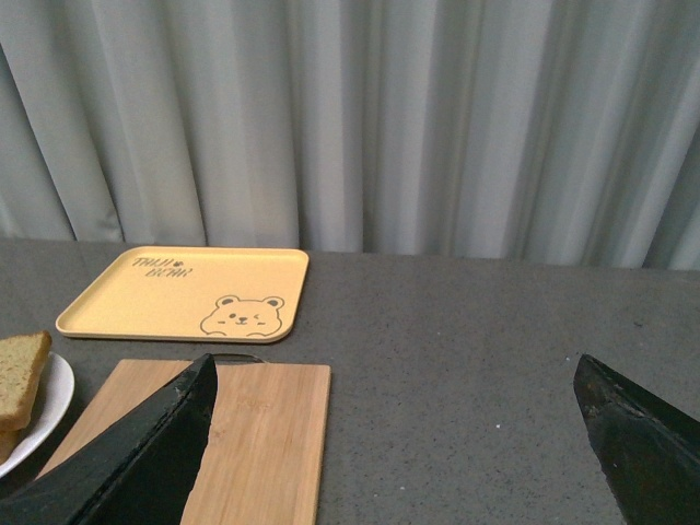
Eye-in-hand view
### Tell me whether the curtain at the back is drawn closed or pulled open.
drawn closed

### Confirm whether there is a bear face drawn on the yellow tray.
Yes, a bear face is drawn on the yellow tray.

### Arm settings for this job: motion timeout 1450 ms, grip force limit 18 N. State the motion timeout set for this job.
1450 ms

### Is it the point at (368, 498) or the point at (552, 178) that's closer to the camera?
The point at (368, 498).

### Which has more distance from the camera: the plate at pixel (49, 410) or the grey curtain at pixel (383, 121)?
The grey curtain.

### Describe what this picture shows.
A dark grey tabletop holds a yellow tray with a bear drawing, a wooden board and a white plate of bread at the left edge, with a grey curtain behind and two dark gripper fingers in front.

